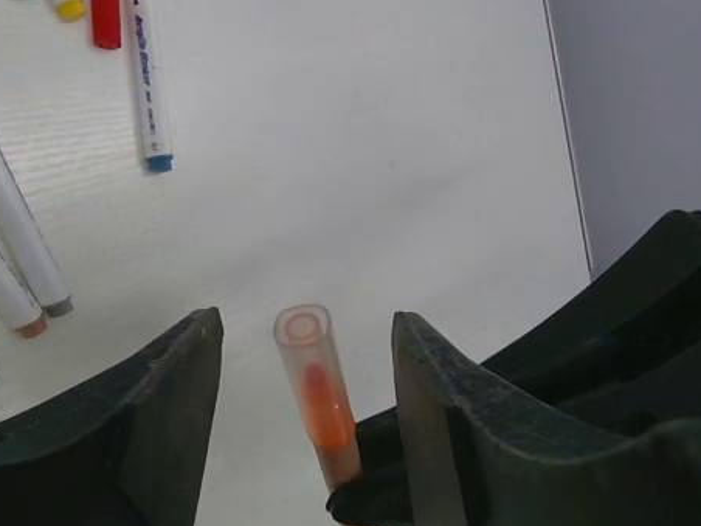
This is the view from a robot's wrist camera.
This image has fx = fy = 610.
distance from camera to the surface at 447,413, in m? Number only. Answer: 0.085
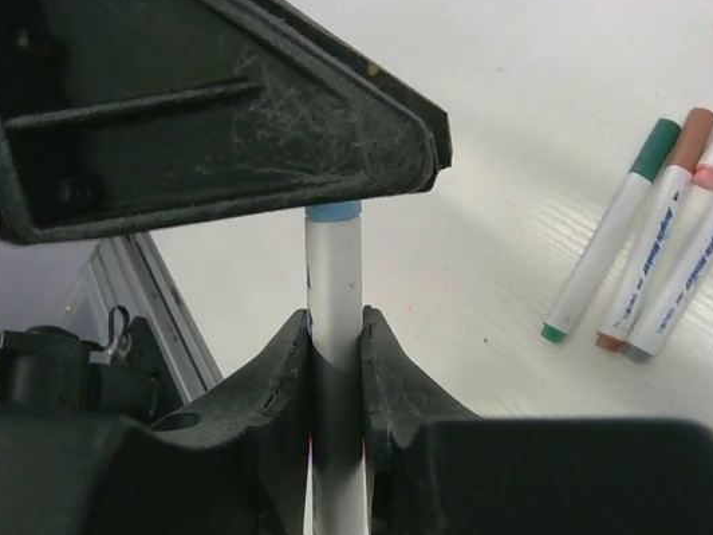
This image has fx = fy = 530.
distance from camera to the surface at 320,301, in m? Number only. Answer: 0.133
